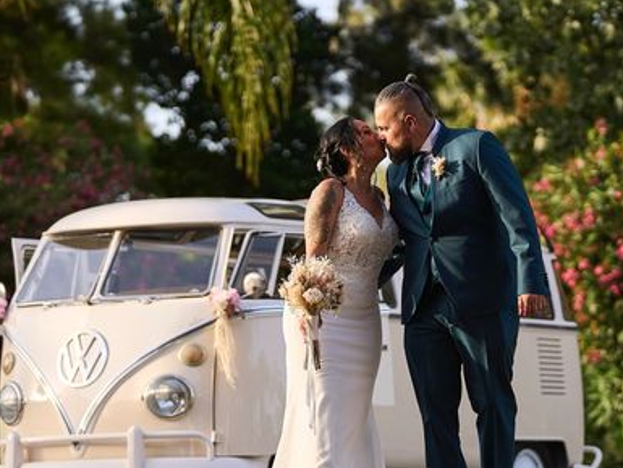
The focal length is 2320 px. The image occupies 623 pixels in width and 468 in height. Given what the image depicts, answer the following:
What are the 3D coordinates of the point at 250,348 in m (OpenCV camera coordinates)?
(-0.36, 0.67, 13.48)

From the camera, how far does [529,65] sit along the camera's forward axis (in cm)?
2343

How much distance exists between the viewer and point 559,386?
53.6ft

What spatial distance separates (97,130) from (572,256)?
692 inches

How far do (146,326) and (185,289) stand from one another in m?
0.35

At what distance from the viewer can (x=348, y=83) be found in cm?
4011

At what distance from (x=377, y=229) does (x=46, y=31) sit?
80.3ft

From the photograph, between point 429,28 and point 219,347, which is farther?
point 429,28

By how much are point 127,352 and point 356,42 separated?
27.3 meters

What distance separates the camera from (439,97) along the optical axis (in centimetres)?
3903

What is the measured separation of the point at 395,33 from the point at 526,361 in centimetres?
2544

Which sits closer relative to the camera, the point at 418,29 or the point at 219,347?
the point at 219,347

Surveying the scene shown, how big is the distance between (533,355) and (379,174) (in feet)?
8.89

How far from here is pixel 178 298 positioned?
13713 millimetres

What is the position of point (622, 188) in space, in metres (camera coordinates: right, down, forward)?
(2.75, -0.40, 20.49)

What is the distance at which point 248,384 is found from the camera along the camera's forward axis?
1343 centimetres

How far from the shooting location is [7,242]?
977 inches

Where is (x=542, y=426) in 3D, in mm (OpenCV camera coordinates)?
(1597, 1329, 15952)

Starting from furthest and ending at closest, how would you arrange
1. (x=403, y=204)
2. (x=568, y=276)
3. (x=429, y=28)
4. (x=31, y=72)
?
(x=429, y=28) > (x=31, y=72) > (x=568, y=276) > (x=403, y=204)

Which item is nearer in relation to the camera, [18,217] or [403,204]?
[403,204]

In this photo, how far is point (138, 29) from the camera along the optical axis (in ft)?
119

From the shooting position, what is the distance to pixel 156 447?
13435mm

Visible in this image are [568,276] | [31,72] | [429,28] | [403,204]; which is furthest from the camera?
[429,28]
